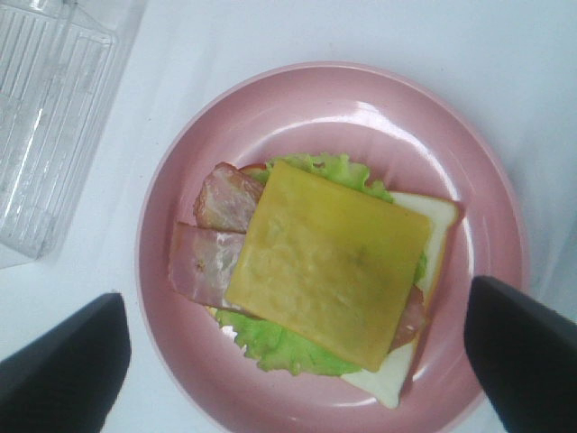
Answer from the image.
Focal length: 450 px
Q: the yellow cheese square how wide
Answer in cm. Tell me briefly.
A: The yellow cheese square: about 8.4 cm.
